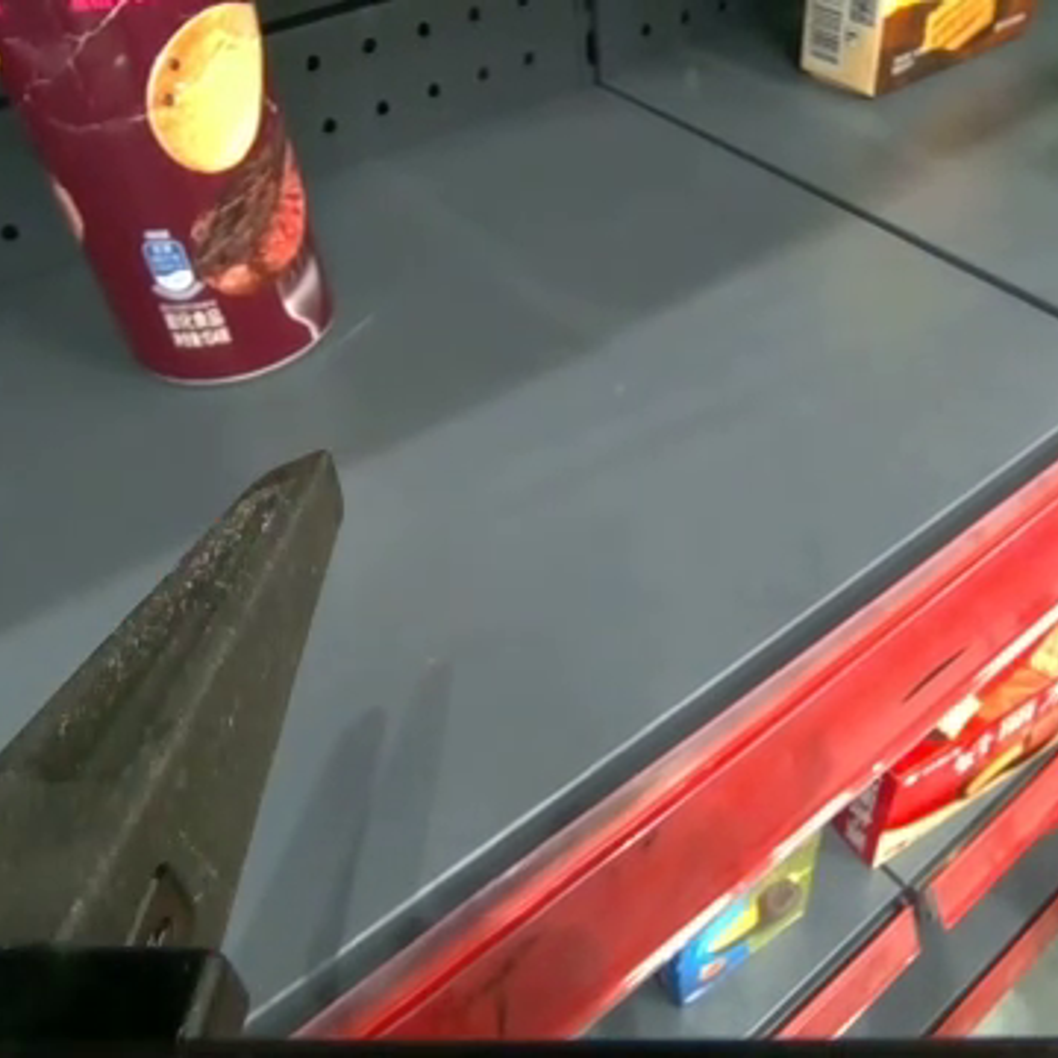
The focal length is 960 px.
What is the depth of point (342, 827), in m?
0.217
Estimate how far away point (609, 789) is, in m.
0.221
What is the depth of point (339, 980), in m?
0.195
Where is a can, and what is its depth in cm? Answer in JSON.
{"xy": [130, 74], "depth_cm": 24.4}
